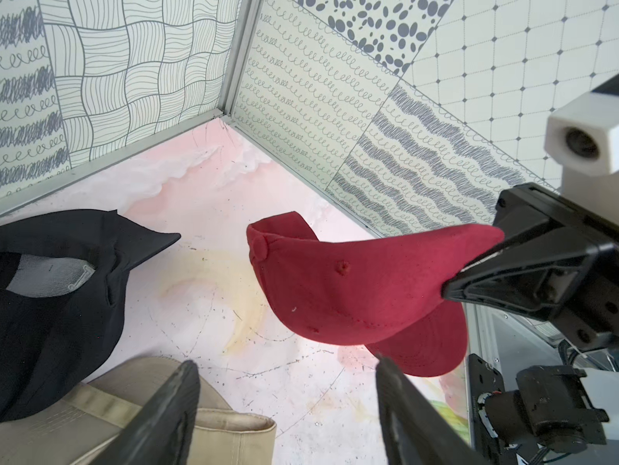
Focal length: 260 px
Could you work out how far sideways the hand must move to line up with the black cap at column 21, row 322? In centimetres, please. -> Left 24.0 cm.
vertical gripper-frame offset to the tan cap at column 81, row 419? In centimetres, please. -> Down 15.7 cm.
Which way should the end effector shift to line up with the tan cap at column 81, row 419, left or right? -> Left.
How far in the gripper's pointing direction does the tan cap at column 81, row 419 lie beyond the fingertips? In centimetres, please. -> 7.0 cm.
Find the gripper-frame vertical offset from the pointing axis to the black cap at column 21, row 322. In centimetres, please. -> Down 9.0 cm.
